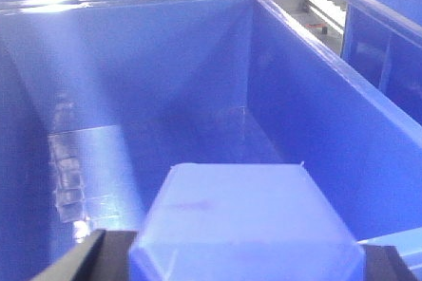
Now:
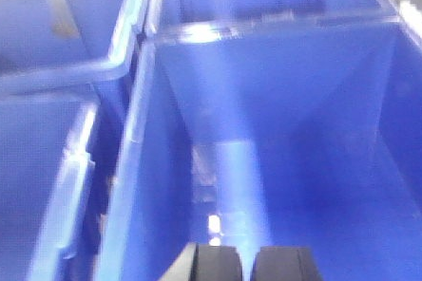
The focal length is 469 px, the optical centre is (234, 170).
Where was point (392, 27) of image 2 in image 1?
[248, 0]
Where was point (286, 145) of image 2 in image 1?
[155, 127]
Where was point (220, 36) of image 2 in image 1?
[68, 7]
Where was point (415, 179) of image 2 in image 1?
[285, 145]
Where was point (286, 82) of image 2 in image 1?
[148, 57]
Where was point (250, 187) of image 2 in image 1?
[118, 169]
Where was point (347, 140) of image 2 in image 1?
[217, 117]
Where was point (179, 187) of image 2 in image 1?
[33, 175]
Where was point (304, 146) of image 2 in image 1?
[174, 126]
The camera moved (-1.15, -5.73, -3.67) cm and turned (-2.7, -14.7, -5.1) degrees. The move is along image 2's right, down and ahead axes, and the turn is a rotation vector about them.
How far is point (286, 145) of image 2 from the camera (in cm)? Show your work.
Match in image 1: (155, 127)
Lens distortion: small
Corrected for the turn = (155, 127) rotated by (2.7, 14.7, 5.1) degrees = (281, 104)
Disparity in y = 104 - 145 = -41 px
Pixels from centre = 104 - 170 = -66 px
Depth = (focal length * move down - pixels from centre * move ahead) / disparity = (469 * (-5.73) - (-66) * (-3.67)) / (-41) = (-2687.37 - 242.22) / (-41) = -2929.59 / (-41) = 71.5 cm
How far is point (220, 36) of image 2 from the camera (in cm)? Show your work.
Match in image 1: (68, 7)
Lens distortion: small
Corrected for the turn = (68, 7) rotated by (2.7, 14.7, 5.1) degrees = (208, -18)
Disparity in y = -18 - 36 = -54 px
Pixels from centre = -18 - 170 = -188 px
Depth = (focal length * move down - pixels from centre * move ahead) / disparity = (469 * (-5.73) - (-188) * (-3.67)) / (-54) = (-2687.37 - 689.96) / (-54) = -3377.33 / (-54) = 62.5 cm
